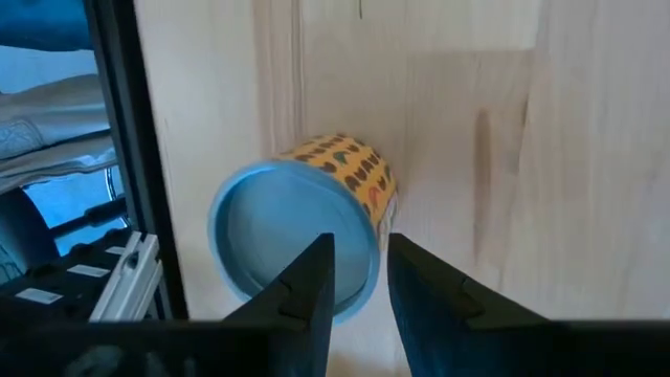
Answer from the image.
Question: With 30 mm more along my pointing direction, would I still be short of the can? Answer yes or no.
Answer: no

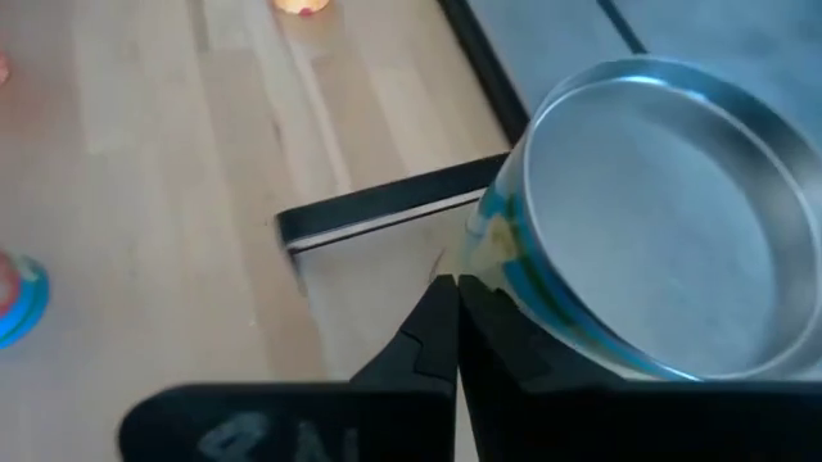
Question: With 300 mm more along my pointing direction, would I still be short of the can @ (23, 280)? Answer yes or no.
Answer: no

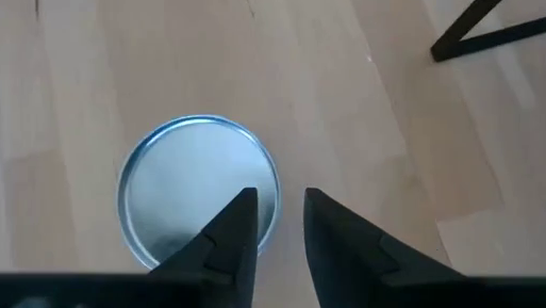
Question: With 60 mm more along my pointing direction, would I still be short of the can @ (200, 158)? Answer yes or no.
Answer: no

